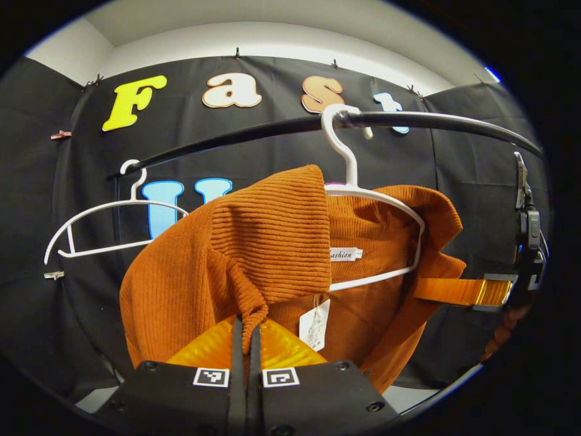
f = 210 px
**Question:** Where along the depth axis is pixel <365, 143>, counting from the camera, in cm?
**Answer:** 81.5

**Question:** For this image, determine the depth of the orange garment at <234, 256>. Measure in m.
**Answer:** 0.118

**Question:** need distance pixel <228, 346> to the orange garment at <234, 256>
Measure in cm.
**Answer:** 6.1

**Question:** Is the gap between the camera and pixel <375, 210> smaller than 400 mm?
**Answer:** yep

